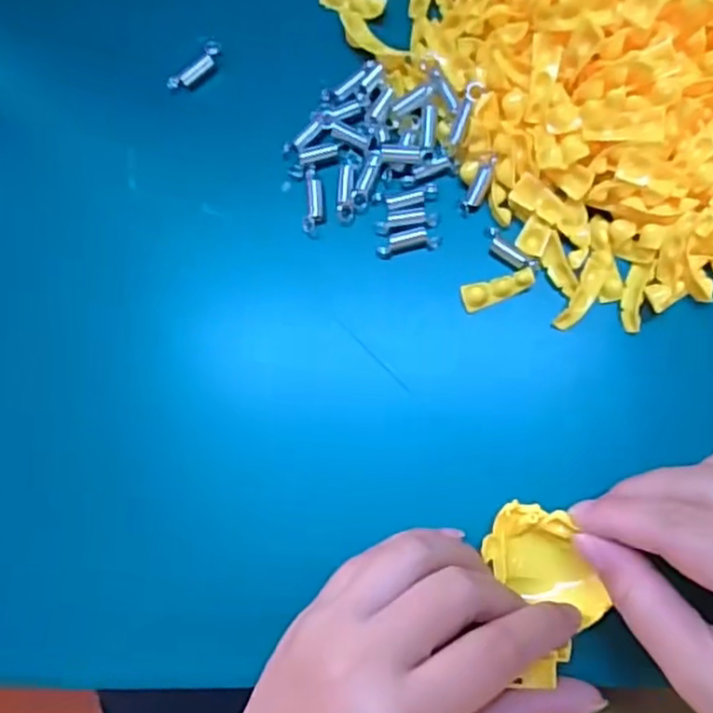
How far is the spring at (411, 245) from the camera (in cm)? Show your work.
Opposite edges: (377, 251), (437, 239)
True size: about 2.6 cm
Size in pixels = sqrt((437 - 377)^2 + (251 - 239)^2) = 61 px
Focal length: about 680 px
Depth = focal length * true size / size in pixels = 680 * 2.6 / 61 = 29.0 cm
